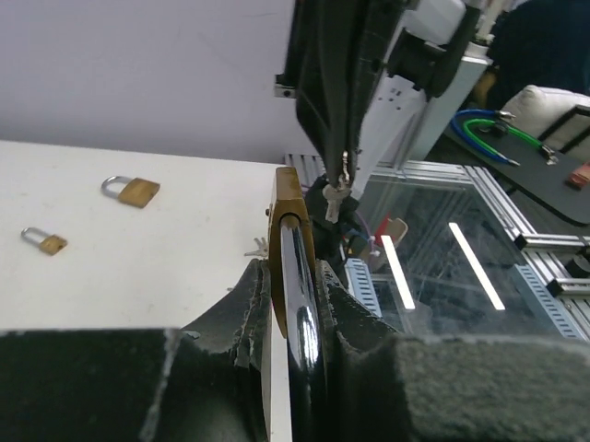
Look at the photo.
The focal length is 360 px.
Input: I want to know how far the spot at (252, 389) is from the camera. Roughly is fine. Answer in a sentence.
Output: Along the camera's viewing axis, the spot at (252, 389) is 8 centimetres out.
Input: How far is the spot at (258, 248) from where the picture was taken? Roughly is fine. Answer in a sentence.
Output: Along the camera's viewing axis, the spot at (258, 248) is 65 centimetres out.
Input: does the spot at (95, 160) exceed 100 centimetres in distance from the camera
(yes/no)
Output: no
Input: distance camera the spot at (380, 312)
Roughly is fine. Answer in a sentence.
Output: The spot at (380, 312) has a depth from the camera of 60 centimetres.
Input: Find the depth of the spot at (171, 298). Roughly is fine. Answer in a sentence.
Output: The spot at (171, 298) appears at a camera distance of 55 centimetres.
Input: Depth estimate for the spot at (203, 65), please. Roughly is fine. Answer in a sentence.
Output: Seen from the camera, the spot at (203, 65) lies at a depth of 73 centimetres.
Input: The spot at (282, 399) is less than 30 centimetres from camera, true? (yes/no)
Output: no
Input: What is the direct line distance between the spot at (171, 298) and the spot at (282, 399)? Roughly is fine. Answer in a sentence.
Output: In the real scene, the spot at (171, 298) and the spot at (282, 399) are separated by 22 centimetres, point to point.
